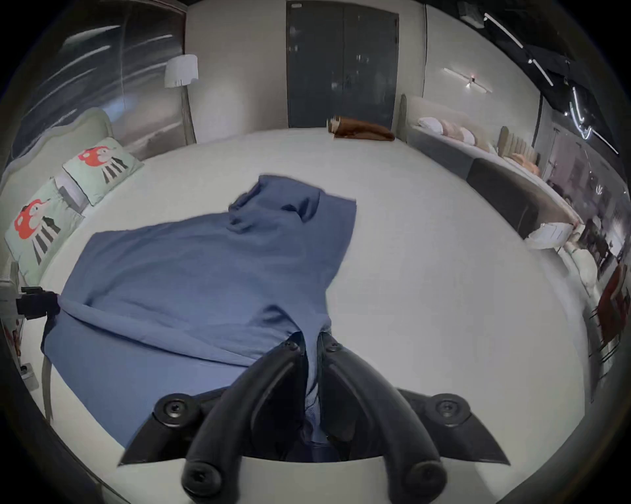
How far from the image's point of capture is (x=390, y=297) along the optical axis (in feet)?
0.537

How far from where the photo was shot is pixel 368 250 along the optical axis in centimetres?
20.8

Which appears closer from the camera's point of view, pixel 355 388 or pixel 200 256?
pixel 355 388

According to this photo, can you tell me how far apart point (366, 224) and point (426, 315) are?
0.141 m

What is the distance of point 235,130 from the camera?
2.032 metres

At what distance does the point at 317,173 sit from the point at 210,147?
681 mm

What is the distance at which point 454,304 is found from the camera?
153 mm

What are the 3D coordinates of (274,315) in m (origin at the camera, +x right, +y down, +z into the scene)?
(-0.030, 0.047, 0.133)

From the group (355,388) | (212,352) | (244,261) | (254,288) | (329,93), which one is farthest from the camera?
(329,93)

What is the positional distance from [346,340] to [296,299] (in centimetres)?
5.2

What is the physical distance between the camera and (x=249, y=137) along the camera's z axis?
759 mm

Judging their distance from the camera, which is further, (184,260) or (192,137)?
(192,137)

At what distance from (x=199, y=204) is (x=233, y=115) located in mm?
2510

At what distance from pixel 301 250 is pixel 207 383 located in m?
0.140

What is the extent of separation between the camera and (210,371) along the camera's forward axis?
10.2cm

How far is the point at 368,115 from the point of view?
6.769ft

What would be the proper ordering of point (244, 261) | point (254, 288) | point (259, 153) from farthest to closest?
point (259, 153) → point (244, 261) → point (254, 288)

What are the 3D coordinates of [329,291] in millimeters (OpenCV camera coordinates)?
(12, 34, 160)

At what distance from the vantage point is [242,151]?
55.5 cm

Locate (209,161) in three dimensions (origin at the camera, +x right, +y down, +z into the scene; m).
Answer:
(-0.348, -0.302, 0.503)

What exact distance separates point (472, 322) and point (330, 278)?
0.156 meters

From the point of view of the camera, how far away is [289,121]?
6.835 feet
